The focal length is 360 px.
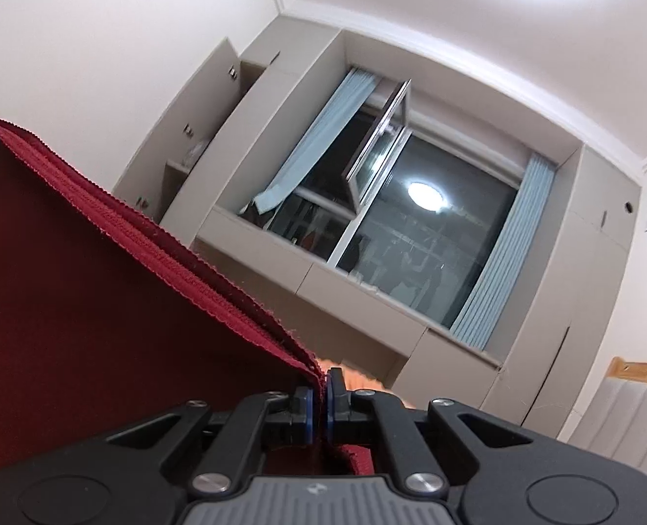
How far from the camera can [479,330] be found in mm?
2168

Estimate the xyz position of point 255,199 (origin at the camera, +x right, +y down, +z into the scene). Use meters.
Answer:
(-0.419, -0.393, 2.207)

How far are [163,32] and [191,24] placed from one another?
0.212 m

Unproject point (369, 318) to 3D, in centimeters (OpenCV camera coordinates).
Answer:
(23.7, 28.8, 184.1)

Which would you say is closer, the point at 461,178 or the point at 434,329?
the point at 434,329

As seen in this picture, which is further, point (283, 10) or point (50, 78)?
point (283, 10)

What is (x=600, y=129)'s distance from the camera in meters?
1.896

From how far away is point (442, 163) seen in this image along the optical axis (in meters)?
2.846

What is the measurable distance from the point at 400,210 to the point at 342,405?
2.878 metres

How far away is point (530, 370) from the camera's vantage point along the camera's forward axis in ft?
5.464

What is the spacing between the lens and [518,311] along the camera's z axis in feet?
6.198

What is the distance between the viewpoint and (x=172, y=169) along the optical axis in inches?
91.03

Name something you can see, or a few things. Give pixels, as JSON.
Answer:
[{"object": "garment", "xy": [71, 294]}, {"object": "ribbed red waistband", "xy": [158, 240]}]

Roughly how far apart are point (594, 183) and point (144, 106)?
2842 mm

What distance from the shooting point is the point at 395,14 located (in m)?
2.144

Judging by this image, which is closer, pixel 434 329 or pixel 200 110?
pixel 434 329

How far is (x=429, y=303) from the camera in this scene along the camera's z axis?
270.6 centimetres

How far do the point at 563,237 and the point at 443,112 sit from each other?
1398mm
